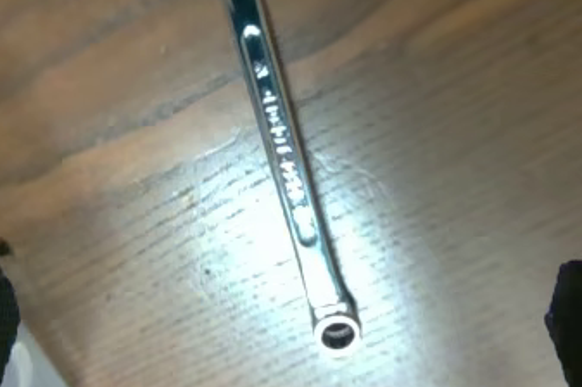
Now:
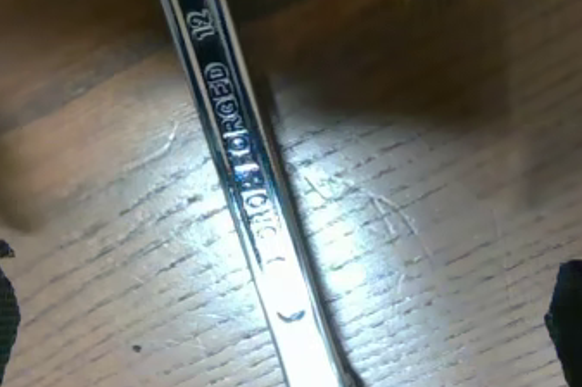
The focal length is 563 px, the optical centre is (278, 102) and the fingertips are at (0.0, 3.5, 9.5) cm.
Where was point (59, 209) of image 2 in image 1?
[165, 178]
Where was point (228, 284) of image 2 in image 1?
[270, 227]
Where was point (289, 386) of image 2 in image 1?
[305, 298]
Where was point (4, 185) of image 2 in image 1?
[135, 162]
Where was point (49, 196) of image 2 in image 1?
[160, 169]
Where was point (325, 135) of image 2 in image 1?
[330, 133]
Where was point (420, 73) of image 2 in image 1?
[387, 95]
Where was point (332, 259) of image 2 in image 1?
[334, 212]
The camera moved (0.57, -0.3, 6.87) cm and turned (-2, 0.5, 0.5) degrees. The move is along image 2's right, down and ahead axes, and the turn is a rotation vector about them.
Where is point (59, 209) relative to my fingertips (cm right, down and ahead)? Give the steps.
Same point in image 1: (165, 178)
Lens distortion: small
With the camera's turn undone = (165, 178) rotated by (2, -0.5, -0.5) degrees = (161, 159)
Disparity in x = 161 - 59 = 102 px
Pixels from centre = 161 - 278 = -117 px
Depth = (focal length * move right - pixels from centre * move ahead) / disparity = (563 * 0.57 - (-117) * 6.87) / 102 = (320.91 - (-803.79)) / 102 = 1124.7 / 102 = 11.0 cm
Right of the camera = (x - centre x) * depth / focal length = (59 - 278) * 11.0 / 563 = -4.3 cm
Down from the camera = (y - centre y) * depth / focal length = (209 - 102) * 11.0 / 563 = 2.1 cm
From the fingertips = (right, down, depth) - fingertips = (-4.3, 2.1, 11.0) - (0.0, 3.5, 9.5) = (-4.3, -1.4, 1.5) cm
Between the fingers? no
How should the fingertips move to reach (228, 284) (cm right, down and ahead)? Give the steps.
Same point in image 1: (270, 227)
Lens distortion: small
With the camera's turn undone = (270, 227) rotated by (2, -0.5, -0.5) degrees = (266, 207)
Disparity in y = 207 - 284 = -77 px
Pixels from centre = 207 - 102 = 105 px
Depth = (focal length * move down - pixels from centre * move ahead) / disparity = (563 * (-0.3) - 105 * 6.87) / (-77) = (-168.9 - 721.35) / (-77) = -890.25 / (-77) = 11.6 cm
Right of the camera = (x - centre x) * depth / focal length = (228 - 278) * 11.6 / 563 = -1.0 cm
Down from the camera = (y - centre y) * depth / focal length = (284 - 102) * 11.6 / 563 = 3.7 cm
From the fingertips = (right, down, depth) - fingertips = (-1.0, 3.7, 11.6) - (0.0, 3.5, 9.5) = (-1.0, 0.2, 2.1) cm
Between the fingers? no
